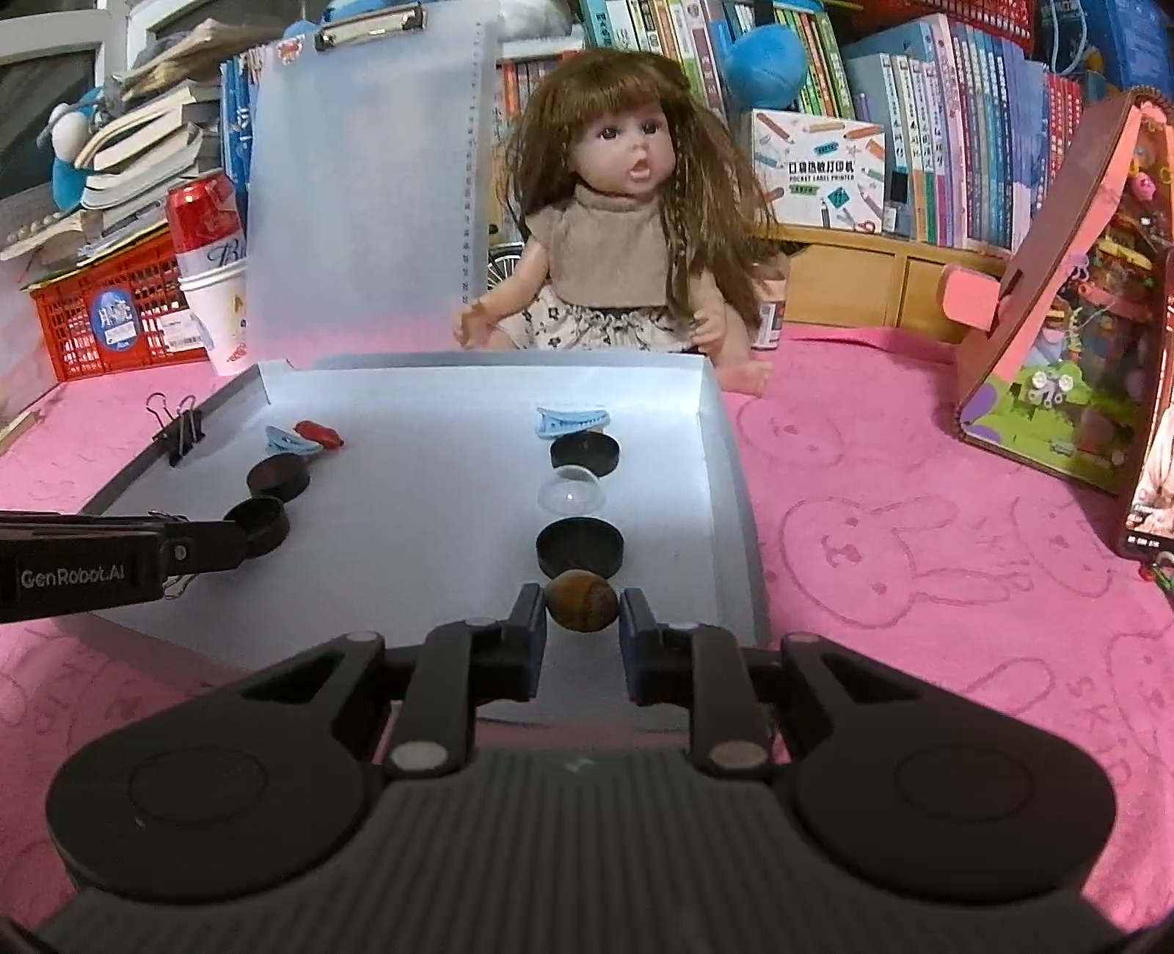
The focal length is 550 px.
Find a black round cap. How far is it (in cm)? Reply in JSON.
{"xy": [588, 544], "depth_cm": 21.0}
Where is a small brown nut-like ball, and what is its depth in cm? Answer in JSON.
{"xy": [580, 601], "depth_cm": 13.9}
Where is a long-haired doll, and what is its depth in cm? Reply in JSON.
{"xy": [637, 197], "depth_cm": 32.4}
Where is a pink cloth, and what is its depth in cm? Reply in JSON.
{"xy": [947, 561], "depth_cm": 19.9}
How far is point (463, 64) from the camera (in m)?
0.332
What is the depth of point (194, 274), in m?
0.354
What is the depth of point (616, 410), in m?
0.306
